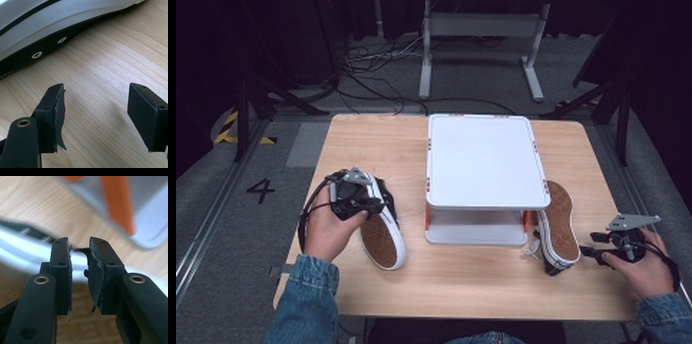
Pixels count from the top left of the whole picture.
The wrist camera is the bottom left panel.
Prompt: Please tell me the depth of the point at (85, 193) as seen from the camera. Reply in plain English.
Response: In camera coordinates, the point at (85, 193) has a depth of 239 mm.

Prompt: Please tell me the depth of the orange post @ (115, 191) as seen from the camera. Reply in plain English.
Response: In camera coordinates, the orange post @ (115, 191) has a depth of 192 mm.

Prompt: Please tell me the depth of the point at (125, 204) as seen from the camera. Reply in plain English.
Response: In camera coordinates, the point at (125, 204) has a depth of 193 mm.

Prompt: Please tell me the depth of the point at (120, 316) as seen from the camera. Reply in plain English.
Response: In camera coordinates, the point at (120, 316) has a depth of 82 mm.

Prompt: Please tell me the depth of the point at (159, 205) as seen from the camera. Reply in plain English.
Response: In camera coordinates, the point at (159, 205) has a depth of 253 mm.

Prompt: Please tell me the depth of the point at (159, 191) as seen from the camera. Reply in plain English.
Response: In camera coordinates, the point at (159, 191) has a depth of 261 mm.

